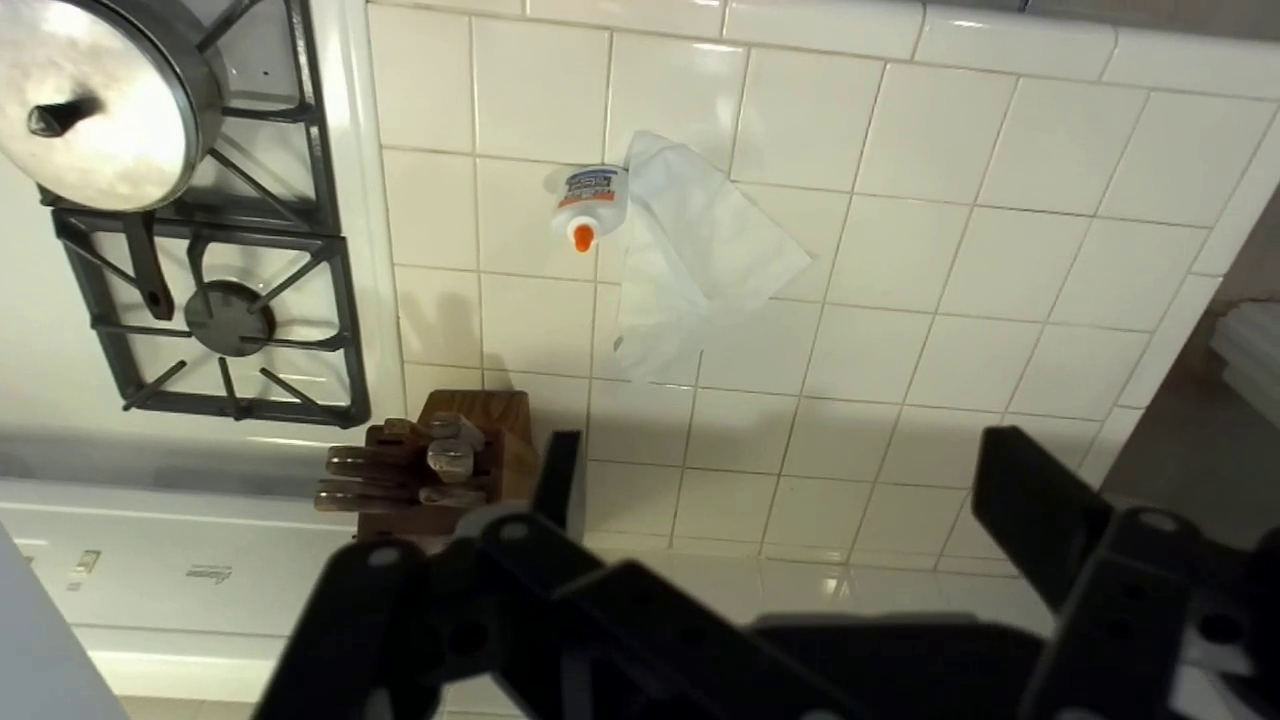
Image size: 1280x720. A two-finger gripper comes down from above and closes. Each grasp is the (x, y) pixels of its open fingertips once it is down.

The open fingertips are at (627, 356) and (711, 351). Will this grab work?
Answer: No

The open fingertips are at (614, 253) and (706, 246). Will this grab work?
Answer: Yes

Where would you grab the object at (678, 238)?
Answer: [[620, 240], [702, 230]]

